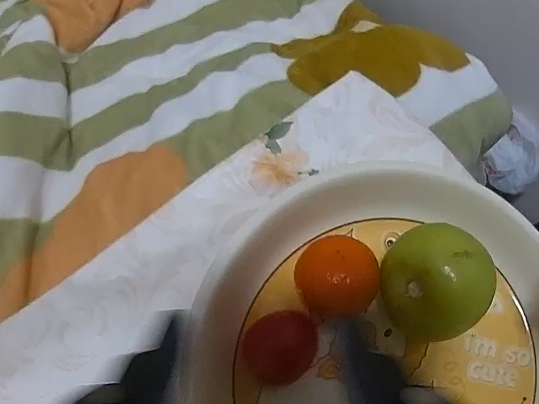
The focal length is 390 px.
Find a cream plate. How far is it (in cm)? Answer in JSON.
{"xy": [395, 188], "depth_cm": 18.8}
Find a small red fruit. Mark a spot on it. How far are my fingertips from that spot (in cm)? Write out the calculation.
Where the fingertips would meet: at (263, 324), depth ≈ 13.1 cm
Small red fruit: at (280, 348), depth ≈ 14.8 cm
Ahead = object depth - fingertip depth = 14.8 - 13.1 = 1.7 cm
Right of the fingertips ≈ 0.7 cm
Down from the fingertips ≈ 1.4 cm
Distance = sqrt(ahead^2 + right^2 + down^2) = sqrt(1.7^2 + 0.7^2 + 1.4^2) = 2.3 cm
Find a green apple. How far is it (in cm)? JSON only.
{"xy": [438, 281], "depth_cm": 14.3}
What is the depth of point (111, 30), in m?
0.543
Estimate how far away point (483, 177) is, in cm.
56.6
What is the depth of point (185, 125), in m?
0.408
